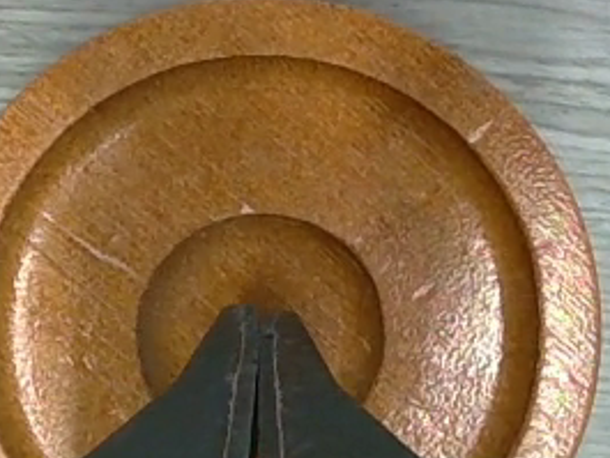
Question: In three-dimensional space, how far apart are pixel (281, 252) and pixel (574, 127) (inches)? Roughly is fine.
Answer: 2 inches

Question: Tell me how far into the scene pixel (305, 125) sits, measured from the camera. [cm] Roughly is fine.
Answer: 14 centimeters

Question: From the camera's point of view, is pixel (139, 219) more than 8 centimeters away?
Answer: Yes

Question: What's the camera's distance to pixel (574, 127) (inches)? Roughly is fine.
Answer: 6 inches

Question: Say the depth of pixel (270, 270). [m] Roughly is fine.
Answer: 0.15 meters

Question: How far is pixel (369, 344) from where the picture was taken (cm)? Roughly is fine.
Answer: 15 centimeters

